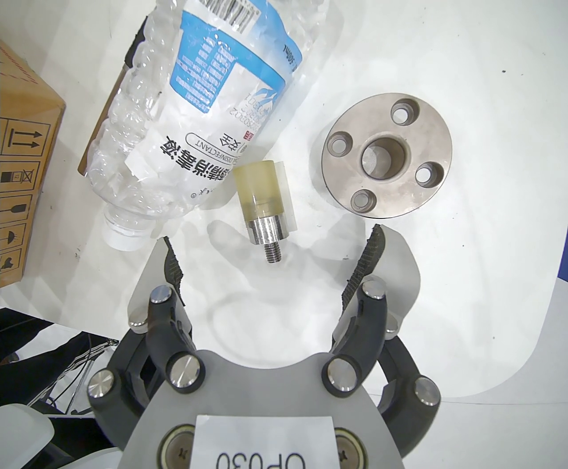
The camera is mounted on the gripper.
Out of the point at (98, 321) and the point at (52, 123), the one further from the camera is the point at (98, 321).
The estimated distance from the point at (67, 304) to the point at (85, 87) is 228mm.
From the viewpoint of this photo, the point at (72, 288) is 222mm away.
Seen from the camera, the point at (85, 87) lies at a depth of 165mm.
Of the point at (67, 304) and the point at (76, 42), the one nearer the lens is the point at (76, 42).
